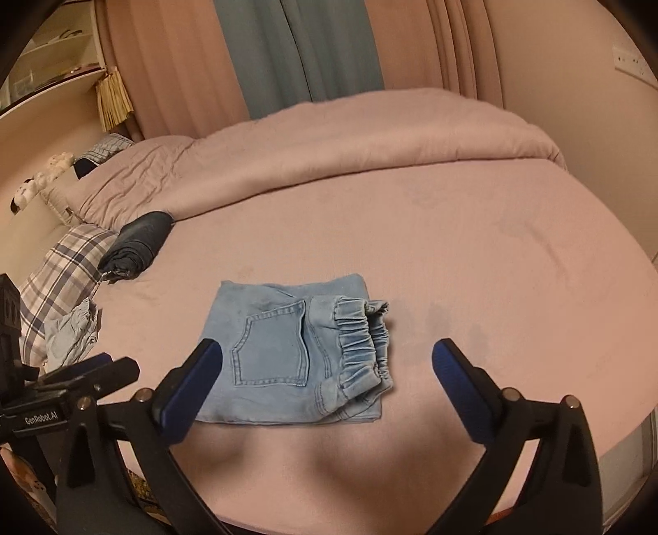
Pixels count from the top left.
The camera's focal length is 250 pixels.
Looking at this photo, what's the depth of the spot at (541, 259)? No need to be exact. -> 27 centimeters
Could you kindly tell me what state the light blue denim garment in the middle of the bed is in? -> Folded
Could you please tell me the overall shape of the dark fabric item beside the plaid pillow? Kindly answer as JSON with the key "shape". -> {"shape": "cylindrical"}
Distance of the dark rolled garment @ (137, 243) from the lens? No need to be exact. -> 53 centimeters
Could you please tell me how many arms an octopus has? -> Eight
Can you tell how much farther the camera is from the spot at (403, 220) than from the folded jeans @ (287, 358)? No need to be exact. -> 13 centimeters
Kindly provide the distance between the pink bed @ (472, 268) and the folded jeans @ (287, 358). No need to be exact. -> 27 centimeters
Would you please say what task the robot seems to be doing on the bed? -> Tidying clothes
